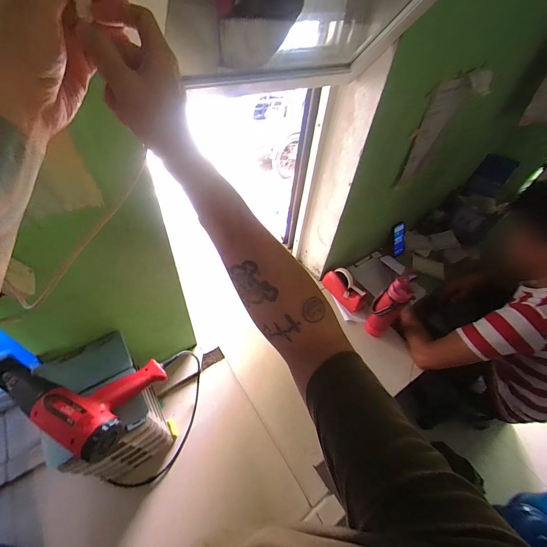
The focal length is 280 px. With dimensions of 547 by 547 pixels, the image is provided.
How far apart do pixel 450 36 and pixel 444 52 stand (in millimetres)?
44

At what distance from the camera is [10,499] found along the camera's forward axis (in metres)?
0.67

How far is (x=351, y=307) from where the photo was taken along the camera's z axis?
111.1cm

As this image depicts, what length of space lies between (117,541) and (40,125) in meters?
0.87

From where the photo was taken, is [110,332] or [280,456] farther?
[280,456]

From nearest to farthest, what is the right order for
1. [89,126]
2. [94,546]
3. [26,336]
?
[89,126] → [26,336] → [94,546]

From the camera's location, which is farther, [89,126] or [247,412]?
[247,412]

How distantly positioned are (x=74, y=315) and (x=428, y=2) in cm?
91.7

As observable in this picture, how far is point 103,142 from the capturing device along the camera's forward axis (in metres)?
0.40

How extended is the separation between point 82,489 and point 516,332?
135.8 cm

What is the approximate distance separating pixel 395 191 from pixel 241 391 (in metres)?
0.87

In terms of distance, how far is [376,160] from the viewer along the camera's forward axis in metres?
1.02

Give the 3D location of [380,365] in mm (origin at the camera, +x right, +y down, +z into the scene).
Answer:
(394, 341, 1019)

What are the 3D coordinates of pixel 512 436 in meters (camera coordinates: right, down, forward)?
(1.433, 0.976, 1.649)

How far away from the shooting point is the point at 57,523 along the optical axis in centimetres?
63.0

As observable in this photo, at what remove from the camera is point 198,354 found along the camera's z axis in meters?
0.94

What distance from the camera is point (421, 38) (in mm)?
846

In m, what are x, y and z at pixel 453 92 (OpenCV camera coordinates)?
(0.512, -0.514, 0.782)

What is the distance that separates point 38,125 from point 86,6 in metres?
0.11

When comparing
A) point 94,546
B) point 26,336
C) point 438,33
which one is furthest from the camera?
point 438,33

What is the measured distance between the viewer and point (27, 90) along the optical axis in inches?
8.48

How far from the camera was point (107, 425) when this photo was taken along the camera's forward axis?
475mm

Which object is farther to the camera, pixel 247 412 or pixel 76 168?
pixel 247 412
